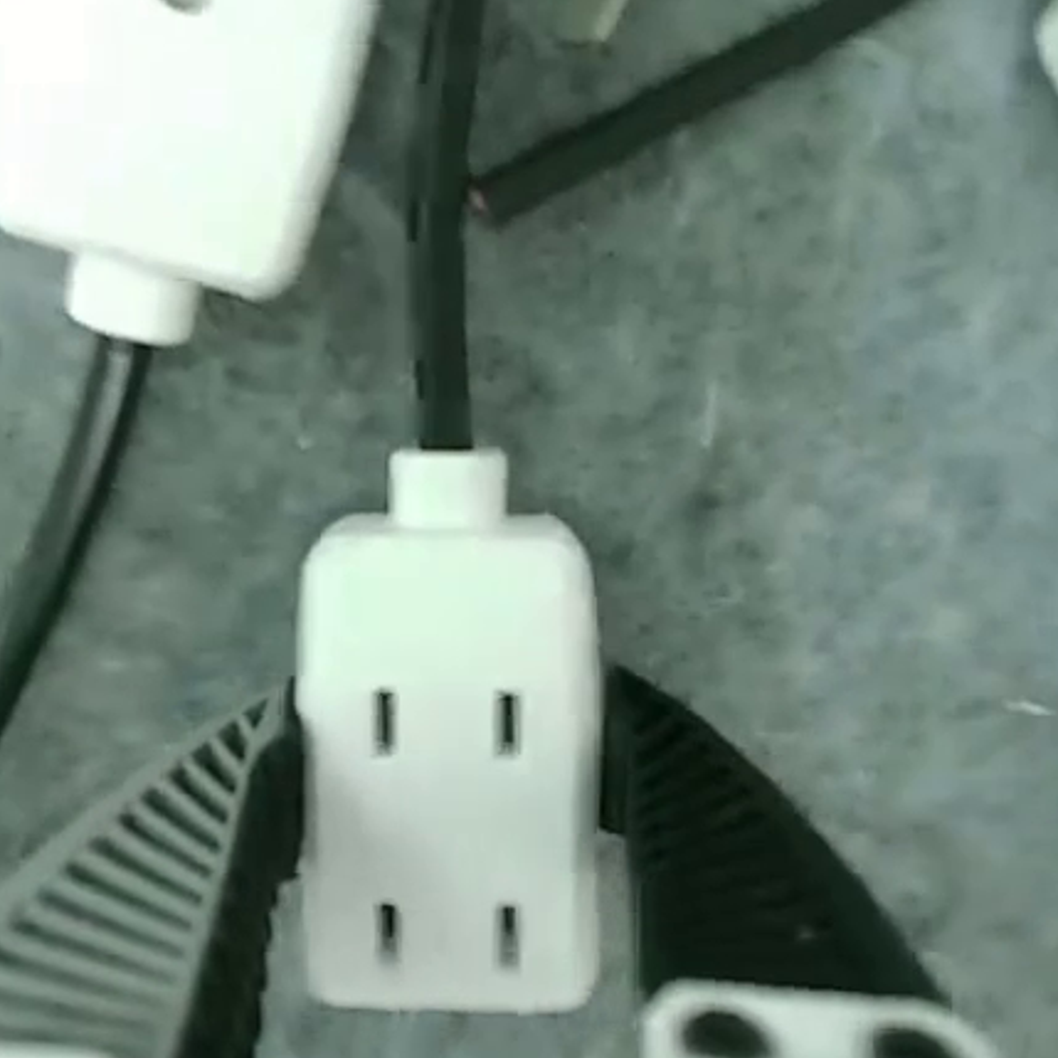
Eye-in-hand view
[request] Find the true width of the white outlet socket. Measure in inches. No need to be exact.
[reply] ~1 inch
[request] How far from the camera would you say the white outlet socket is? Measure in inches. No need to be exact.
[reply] ~4 inches
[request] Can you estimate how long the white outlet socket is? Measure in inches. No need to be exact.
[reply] ~2 inches
